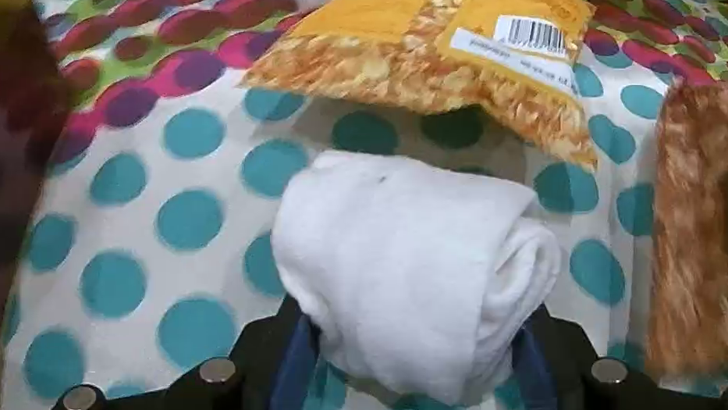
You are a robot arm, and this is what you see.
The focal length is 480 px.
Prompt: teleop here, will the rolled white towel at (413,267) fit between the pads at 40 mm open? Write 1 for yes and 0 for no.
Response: 0

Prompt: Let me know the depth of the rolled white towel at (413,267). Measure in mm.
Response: Roughly 88 mm.

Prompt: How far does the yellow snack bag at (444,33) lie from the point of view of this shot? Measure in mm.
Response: About 153 mm.

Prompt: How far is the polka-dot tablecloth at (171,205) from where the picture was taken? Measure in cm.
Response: It's roughly 14.6 cm from the lens.

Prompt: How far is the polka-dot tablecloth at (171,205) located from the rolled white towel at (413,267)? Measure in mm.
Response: Close to 100 mm.

